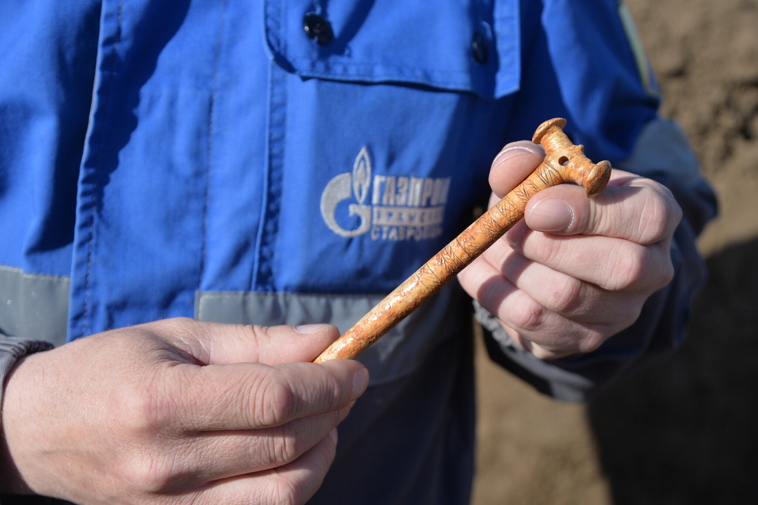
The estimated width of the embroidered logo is 6.1 centimeters.
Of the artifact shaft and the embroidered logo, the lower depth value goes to the artifact shaft.
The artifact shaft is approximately 1.2 centimeters in width.
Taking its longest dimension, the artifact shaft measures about 14.8 centimeters.
